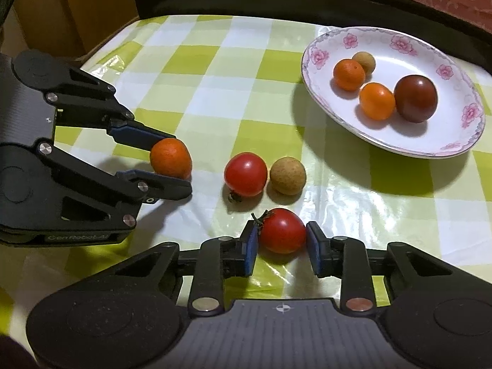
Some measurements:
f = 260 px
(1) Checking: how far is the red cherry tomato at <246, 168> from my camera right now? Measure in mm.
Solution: approximately 170 mm
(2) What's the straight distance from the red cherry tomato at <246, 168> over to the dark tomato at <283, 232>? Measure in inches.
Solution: approximately 2.1 in
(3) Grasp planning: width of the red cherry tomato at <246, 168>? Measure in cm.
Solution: approximately 2.9 cm
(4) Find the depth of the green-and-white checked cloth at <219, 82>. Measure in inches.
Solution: approximately 9.9 in
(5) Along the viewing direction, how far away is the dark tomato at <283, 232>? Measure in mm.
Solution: approximately 138 mm
